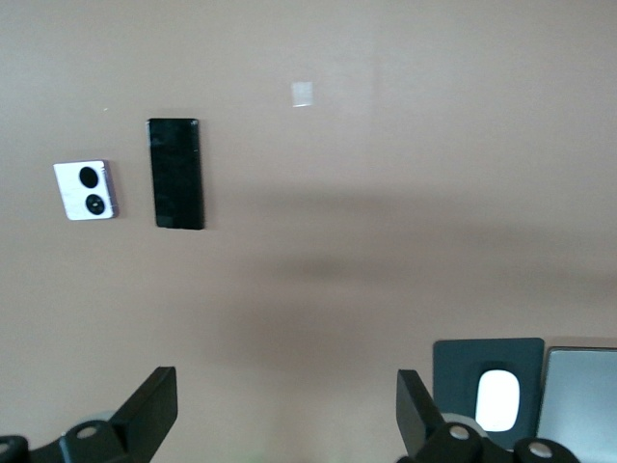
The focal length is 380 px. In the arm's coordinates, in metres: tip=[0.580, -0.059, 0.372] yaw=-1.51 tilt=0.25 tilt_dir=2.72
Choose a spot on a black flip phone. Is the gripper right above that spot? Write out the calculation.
Black flip phone: pixel (174, 137)
Going straight down, the gripper lands at: (335, 198)
Offset right in the image: about -0.221 m
Offset up in the image: about 0.087 m
Image right, in the arm's axes = (cos(yaw), sin(yaw)) = (cos(-1.51), sin(-1.51)) = (0.061, -0.998)
Image up, in the arm's axes = (-sin(yaw), cos(yaw)) = (0.998, 0.061)
Move = offset right * image right + offset up * image up = -0.221 * (0.061, -0.998) + 0.087 * (0.998, 0.061) = (0.073, 0.226) m
New position = tip + move = (0.580, -0.059) + (0.073, 0.226) = (0.653, 0.167) m
Length of the move = sqrt(0.073^2 + 0.226^2) = 0.237 m
Lined up (within 0.02 m)? 0.237 >= 0.02, so no
